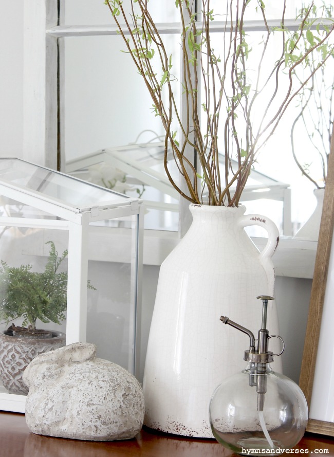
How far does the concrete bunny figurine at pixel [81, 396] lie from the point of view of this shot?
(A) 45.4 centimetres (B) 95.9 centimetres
B
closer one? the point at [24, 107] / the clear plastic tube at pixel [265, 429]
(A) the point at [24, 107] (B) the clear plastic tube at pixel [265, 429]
B
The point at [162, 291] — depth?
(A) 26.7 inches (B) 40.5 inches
B
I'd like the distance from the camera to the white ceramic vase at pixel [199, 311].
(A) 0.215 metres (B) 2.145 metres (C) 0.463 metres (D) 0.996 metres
D
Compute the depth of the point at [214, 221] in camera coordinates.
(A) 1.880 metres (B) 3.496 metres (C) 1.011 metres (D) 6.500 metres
C
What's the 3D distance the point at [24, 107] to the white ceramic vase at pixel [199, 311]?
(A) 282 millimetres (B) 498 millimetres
B
